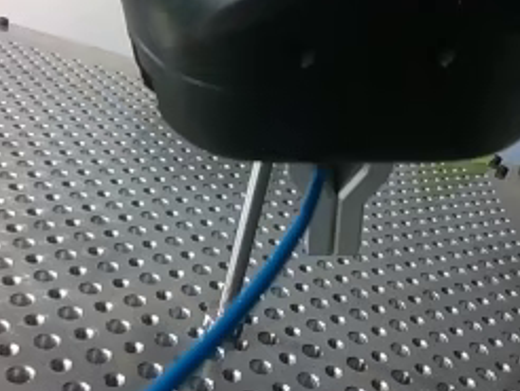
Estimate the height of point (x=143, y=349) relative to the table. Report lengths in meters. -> Its height is 0.000m.
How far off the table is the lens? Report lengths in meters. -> It's 0.162m up.
